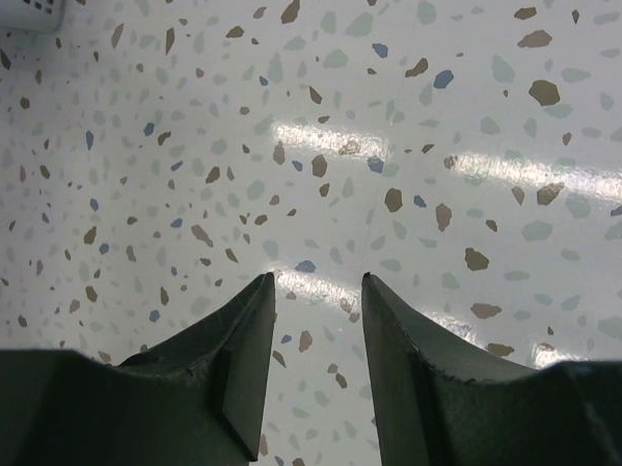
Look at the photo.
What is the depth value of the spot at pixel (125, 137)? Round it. 0.44 m.
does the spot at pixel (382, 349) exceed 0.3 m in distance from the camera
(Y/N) N.
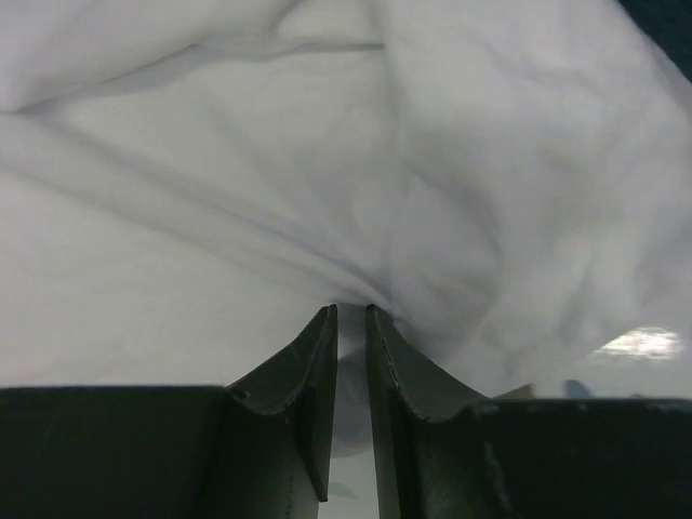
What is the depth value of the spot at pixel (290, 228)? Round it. 0.17 m.
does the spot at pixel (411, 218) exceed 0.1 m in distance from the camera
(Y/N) Y.
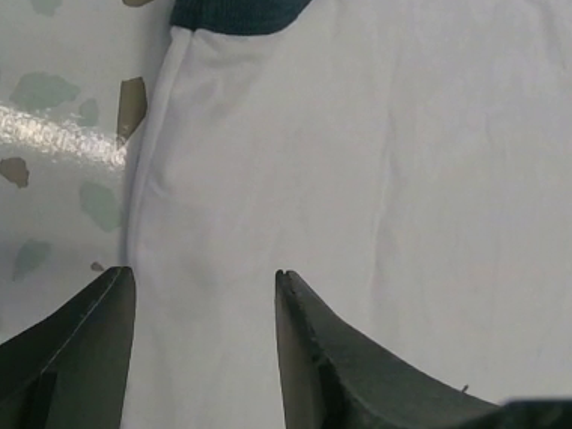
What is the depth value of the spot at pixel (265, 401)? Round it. 0.26 m.
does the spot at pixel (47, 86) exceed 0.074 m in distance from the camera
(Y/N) Y.
